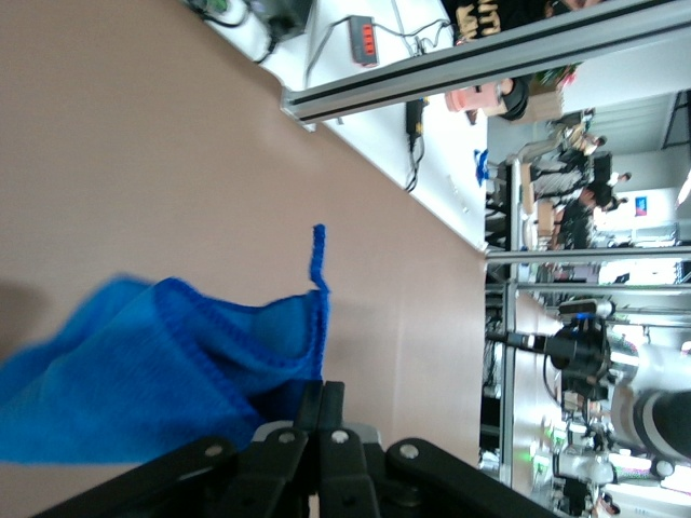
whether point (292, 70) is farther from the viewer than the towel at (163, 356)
yes
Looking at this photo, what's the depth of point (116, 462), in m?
approximately 0.15 m
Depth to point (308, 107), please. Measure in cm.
approximately 63 cm
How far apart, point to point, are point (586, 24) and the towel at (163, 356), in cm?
approximately 47 cm
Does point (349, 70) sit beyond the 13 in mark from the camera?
yes
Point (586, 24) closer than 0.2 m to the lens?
no
